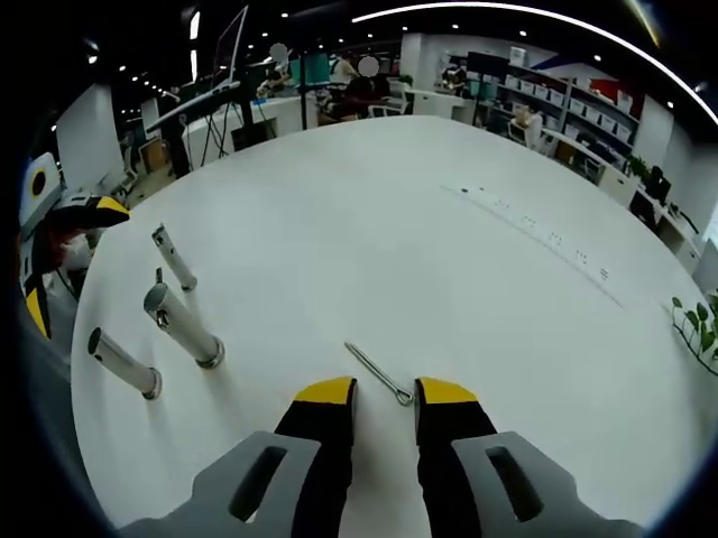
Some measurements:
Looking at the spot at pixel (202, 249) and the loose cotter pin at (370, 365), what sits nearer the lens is the loose cotter pin at (370, 365).
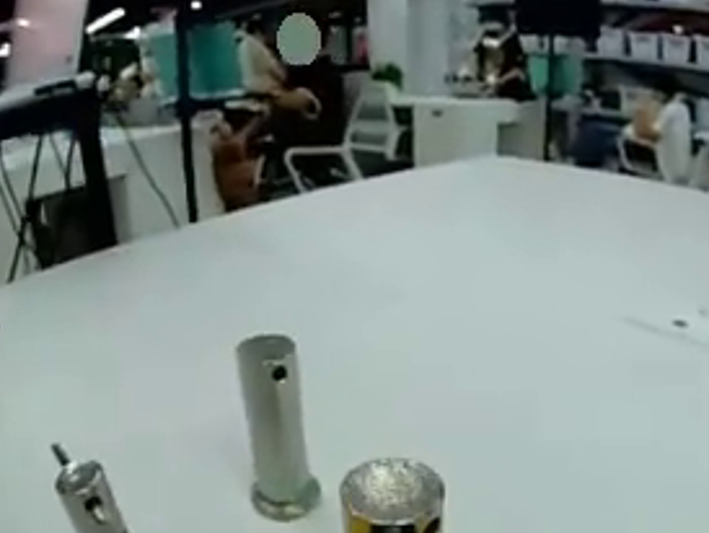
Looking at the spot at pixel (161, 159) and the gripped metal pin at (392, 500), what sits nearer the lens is the gripped metal pin at (392, 500).
